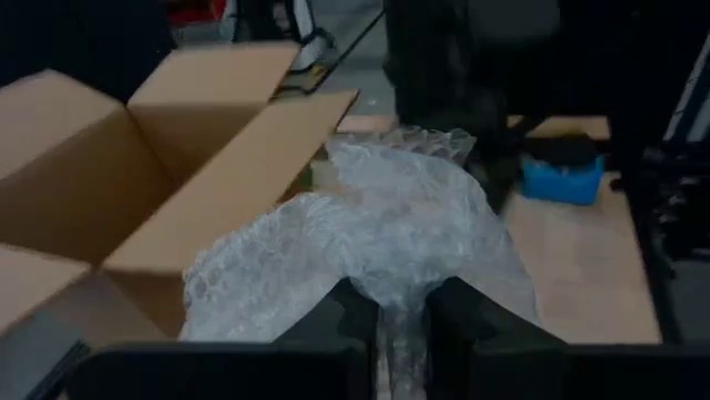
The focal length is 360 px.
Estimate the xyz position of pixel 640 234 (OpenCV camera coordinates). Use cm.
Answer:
(41.9, 5.1, 52.0)

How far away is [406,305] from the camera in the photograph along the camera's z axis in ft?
0.264

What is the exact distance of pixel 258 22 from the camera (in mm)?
2895

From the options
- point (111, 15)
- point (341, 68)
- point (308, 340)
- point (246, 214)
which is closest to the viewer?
point (308, 340)

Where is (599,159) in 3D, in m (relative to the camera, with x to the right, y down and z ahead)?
(0.378, -0.062, 0.550)

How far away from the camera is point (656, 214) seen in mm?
545

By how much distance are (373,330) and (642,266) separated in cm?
56.3

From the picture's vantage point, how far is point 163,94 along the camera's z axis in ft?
1.698

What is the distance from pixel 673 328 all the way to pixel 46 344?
846mm

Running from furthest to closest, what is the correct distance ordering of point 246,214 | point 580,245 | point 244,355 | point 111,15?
point 111,15 > point 580,245 > point 246,214 > point 244,355

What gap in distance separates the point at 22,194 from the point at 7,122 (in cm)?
11.3

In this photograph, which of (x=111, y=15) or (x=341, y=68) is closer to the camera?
(x=111, y=15)

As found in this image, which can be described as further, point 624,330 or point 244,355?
point 624,330

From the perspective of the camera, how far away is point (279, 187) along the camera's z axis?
0.940ft

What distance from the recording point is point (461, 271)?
0.095 meters

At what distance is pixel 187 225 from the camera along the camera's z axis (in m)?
0.262

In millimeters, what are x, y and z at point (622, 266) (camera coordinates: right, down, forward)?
(361, 90, 477)

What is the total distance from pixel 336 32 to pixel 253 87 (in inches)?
164.76

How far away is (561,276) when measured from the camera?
1.582ft

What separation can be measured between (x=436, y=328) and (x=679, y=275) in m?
0.588

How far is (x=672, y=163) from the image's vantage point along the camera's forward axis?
0.575 meters

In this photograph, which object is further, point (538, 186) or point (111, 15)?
point (111, 15)

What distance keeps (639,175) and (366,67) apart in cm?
313.1
